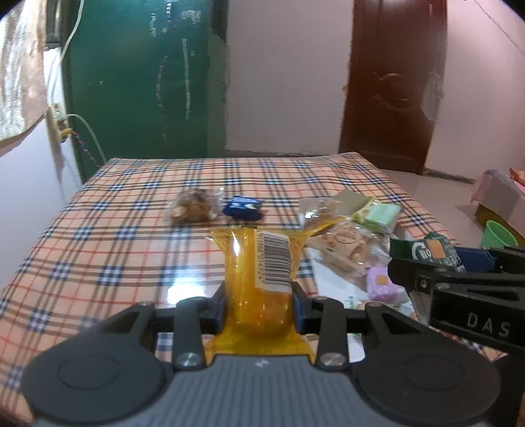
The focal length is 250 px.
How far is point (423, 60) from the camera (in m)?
1.284
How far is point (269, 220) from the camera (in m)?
0.451
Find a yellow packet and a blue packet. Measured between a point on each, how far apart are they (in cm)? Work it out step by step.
Yellow packet: at (261, 260), depth ~ 13.4 cm
Blue packet: at (239, 208), depth ~ 42.4 cm
Difference in the image plane ~ 6.6 cm
Depth difference = 42.4 - 13.4 = 29.0 cm
Straight-line distance = sqrt(difference in the image plane**2 + depth difference**2) = sqrt(6.6**2 + 29.0**2) = 29.7 cm
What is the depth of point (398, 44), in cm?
122.9
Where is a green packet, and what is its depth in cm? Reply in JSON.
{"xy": [436, 249], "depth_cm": 13.9}
